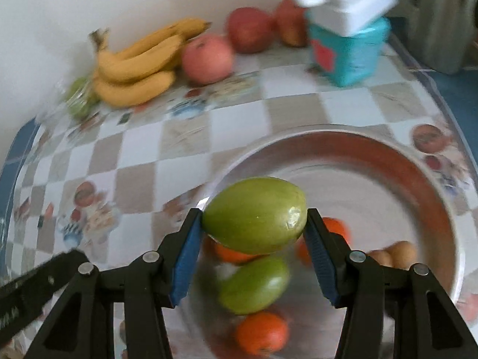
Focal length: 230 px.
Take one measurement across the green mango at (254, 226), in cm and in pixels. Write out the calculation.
True size: about 3.6 cm
Edges: (254, 177), (254, 254)
Apparent size = 254 - 177 = 77 px
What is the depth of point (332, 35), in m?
0.202
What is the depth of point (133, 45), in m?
0.295
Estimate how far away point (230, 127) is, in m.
0.250
